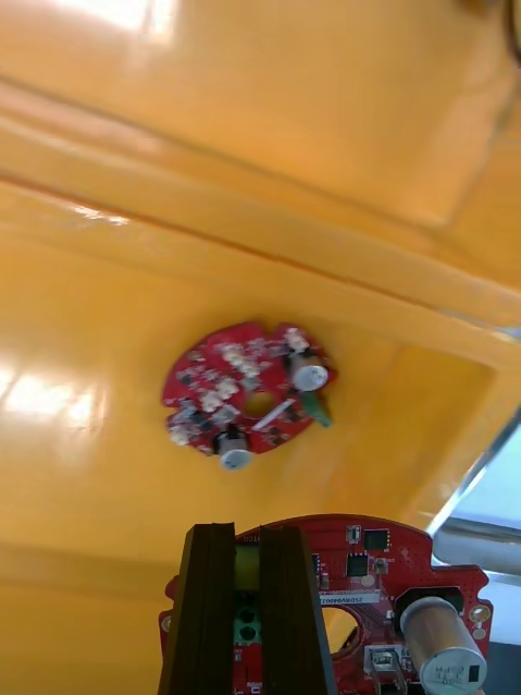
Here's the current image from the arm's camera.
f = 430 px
1. Figure out whether pixel (473, 356) or the yellow bin @ (107, 270) is nearer the camera.
pixel (473, 356)
2. How far does pixel (300, 433) lie from the point of view of this shot, in centimetres? Leave out the unit.
25.8
3. What's the distance between pixel (356, 256) and the yellow bin @ (107, 270), in centimetres? Leave out the unit.
11.8
4. Pixel (86, 147) is less than 30 centimeters from camera, true?
yes
5. From the camera's point of view, is pixel (236, 284) more than 30 centimeters away?
no
6. How far does pixel (159, 113) lie from the point of view of this shot, in centimetres? Leave out the unit.
16.9
7. Pixel (63, 342) is less than 10 centimeters from camera, true?
no
